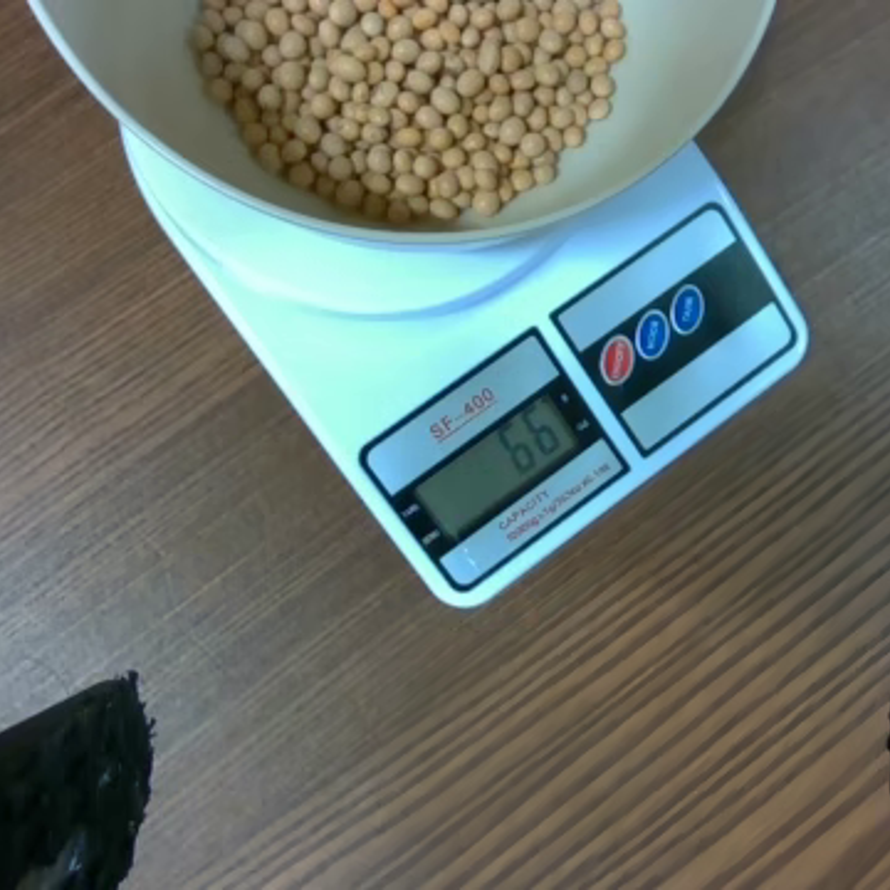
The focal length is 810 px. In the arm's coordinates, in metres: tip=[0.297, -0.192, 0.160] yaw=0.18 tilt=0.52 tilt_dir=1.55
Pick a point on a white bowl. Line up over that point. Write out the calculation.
White bowl: at (119, 38)
Spot straight below the gripper: (479, 578)
Offset right in the image: about -0.086 m
Offset up in the image: about 0.130 m
Image right, in the arm's axes = (cos(yaw), sin(yaw)) = (cos(0.18), sin(0.18)) = (0.984, 0.179)
Image up, in the arm's axes = (-sin(yaw), cos(yaw)) = (-0.179, 0.984)
Move = offset right * image right + offset up * image up = -0.086 * (0.984, 0.179) + 0.130 * (-0.179, 0.984) = (-0.108, 0.113) m
Target = tip + move = (0.297, -0.192) + (-0.108, 0.113) = (0.189, -0.079) m
Length of the move = sqrt((-0.108)^2 + 0.113^2) = 0.156 m
Lined up before the move (within 0.02 m)? 0.156 >= 0.02, so no
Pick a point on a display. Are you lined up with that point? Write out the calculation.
Display: at (530, 441)
Spot straight below the gripper: (479, 578)
Offset right in the image: about 0.016 m
Offset up in the image: about 0.043 m
Image right, in the arm's axes = (cos(yaw), sin(yaw)) = (cos(0.18), sin(0.18)) = (0.984, 0.179)
Image up, in the arm's axes = (-sin(yaw), cos(yaw)) = (-0.179, 0.984)
Move = offset right * image right + offset up * image up = 0.016 * (0.984, 0.179) + 0.043 * (-0.179, 0.984) = (0.008, 0.045) m
Target = tip + move = (0.297, -0.192) + (0.008, 0.045) = (0.305, -0.147) m
Length of the move = sqrt(0.008^2 + 0.045^2) = 0.046 m
Lined up (within 0.02 m)? 0.046 >= 0.02, so no
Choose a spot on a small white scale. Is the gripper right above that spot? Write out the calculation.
Small white scale: at (508, 372)
Spot straight below the gripper: (479, 578)
Offset right in the image: about 0.008 m
Offset up in the image: about 0.064 m
Image right, in the arm's axes = (cos(yaw), sin(yaw)) = (cos(0.18), sin(0.18)) = (0.984, 0.179)
Image up, in the arm's axes = (-sin(yaw), cos(yaw)) = (-0.179, 0.984)
Move = offset right * image right + offset up * image up = 0.008 * (0.984, 0.179) + 0.064 * (-0.179, 0.984) = (-0.004, 0.064) m
Target = tip + move = (0.297, -0.192) + (-0.004, 0.064) = (0.293, -0.128) m
Length of the move = sqrt((-0.004)^2 + 0.064^2) = 0.064 m
Lined up (within 0.02 m)? 0.064 >= 0.02, so no
